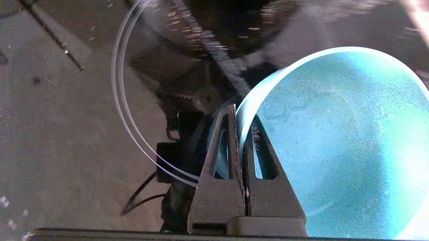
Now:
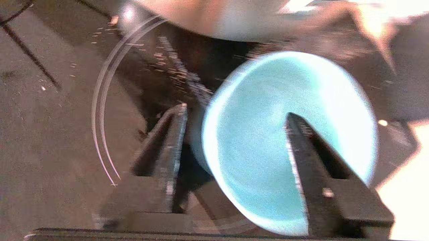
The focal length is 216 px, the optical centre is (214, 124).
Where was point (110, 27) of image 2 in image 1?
out of view
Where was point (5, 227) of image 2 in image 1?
[43, 180]
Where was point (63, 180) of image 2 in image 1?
[89, 138]
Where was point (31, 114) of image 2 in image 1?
[56, 77]
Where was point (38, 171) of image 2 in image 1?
[66, 130]
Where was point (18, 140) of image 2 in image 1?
[47, 101]
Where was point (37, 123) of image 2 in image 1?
[62, 85]
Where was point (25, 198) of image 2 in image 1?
[57, 154]
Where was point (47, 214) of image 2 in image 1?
[77, 169]
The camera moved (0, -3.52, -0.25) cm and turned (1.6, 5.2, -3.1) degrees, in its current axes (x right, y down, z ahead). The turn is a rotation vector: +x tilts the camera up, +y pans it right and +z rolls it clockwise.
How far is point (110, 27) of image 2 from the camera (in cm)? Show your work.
In image 1: out of view, so can't triangulate
Estimated depth ≈ 19.6 cm
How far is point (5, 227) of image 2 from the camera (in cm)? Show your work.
In image 1: (43, 180)
Lens distortion: small
With the camera's turn undone = (43, 180) rotated by (-1.6, -5.2, 3.1) degrees = (4, 181)
Disparity in y = 181 - 227 = -46 px
Pixels from centre = 181 - 124 = 57 px
Depth = (focal length × move down - pixels from centre × move ahead) / disparity = (216 × (-3.52) - 57 × (-0.25)) / (-46) = (-760.32 - (-14.25)) / (-46) = -746.07 / (-46) = 16.2 cm
